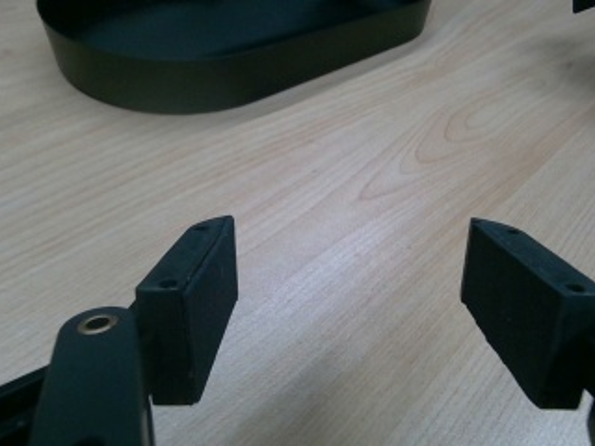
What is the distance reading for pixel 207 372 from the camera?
0.08 metres

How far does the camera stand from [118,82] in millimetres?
207

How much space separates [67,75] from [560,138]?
285 mm

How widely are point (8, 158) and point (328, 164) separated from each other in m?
0.15

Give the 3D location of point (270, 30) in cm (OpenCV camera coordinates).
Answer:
(-1.9, -14.0, 29.5)

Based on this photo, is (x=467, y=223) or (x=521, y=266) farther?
(x=467, y=223)

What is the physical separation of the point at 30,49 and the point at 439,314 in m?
0.28

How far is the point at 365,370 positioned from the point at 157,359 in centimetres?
8.2

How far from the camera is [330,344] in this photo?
13.9cm

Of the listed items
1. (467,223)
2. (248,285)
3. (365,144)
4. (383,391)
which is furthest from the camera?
(365,144)

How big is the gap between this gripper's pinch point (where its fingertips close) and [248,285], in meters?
0.05

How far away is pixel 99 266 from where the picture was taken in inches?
6.03

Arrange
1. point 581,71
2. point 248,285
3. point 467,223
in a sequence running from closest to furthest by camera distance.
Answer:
1. point 248,285
2. point 467,223
3. point 581,71

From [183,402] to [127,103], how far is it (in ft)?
0.60

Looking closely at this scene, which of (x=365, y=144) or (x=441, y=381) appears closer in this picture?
(x=441, y=381)

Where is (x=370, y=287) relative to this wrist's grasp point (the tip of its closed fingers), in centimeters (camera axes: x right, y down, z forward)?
(1.5, 1.7, 4.3)

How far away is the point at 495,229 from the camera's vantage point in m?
0.09

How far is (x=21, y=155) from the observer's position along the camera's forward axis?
190mm

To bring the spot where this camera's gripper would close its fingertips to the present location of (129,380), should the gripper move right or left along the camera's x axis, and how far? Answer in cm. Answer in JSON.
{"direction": "left", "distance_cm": 3.7}

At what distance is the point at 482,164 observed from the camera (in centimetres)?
21.2

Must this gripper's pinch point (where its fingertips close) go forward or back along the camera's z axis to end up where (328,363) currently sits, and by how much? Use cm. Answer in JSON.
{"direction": "forward", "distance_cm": 2.1}

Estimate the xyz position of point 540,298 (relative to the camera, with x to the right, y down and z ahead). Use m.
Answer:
(0.043, 0.013, 0.070)

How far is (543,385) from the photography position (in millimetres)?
69

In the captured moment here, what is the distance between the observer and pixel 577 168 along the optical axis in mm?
216

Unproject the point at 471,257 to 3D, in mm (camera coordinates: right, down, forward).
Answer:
(41, 8, 93)

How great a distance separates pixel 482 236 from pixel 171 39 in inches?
10.03

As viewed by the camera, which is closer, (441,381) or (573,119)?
(441,381)
